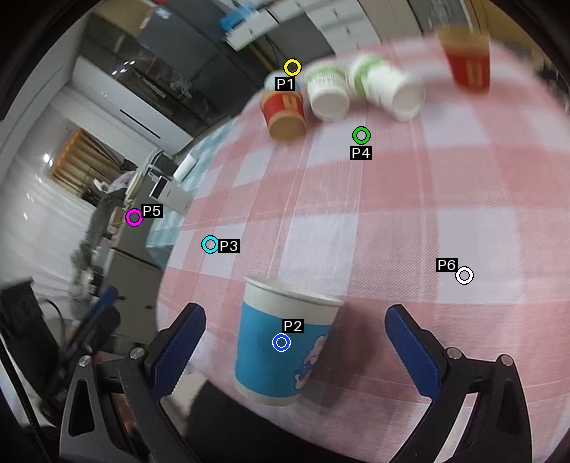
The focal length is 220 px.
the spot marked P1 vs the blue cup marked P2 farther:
spot marked P1
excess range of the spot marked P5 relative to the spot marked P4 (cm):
66
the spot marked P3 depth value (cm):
32
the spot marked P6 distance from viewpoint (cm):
12
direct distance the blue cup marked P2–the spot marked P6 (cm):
14
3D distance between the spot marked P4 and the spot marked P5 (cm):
112
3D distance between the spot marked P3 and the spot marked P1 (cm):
217
